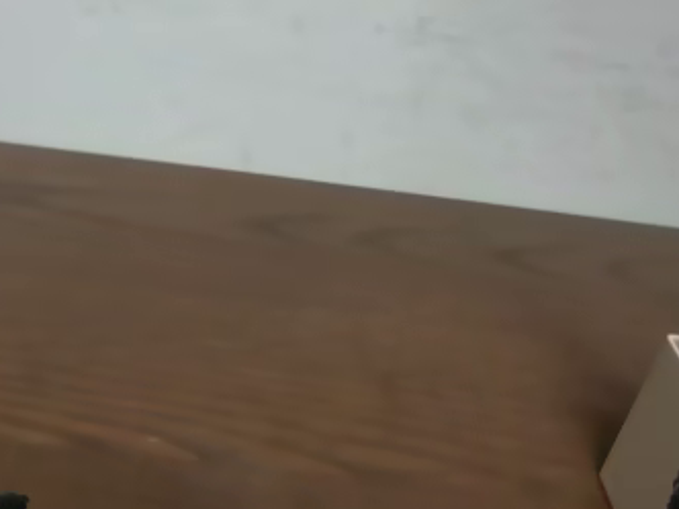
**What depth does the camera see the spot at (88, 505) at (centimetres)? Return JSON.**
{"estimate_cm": 28.6}

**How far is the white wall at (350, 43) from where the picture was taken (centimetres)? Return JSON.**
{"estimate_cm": 56.9}

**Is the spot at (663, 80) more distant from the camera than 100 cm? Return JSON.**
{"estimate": false}

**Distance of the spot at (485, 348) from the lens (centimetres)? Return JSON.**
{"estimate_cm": 43.1}

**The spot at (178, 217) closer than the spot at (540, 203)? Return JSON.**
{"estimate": true}

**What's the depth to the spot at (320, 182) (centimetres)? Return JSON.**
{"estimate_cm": 62.7}

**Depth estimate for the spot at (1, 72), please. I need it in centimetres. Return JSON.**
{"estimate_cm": 58.8}

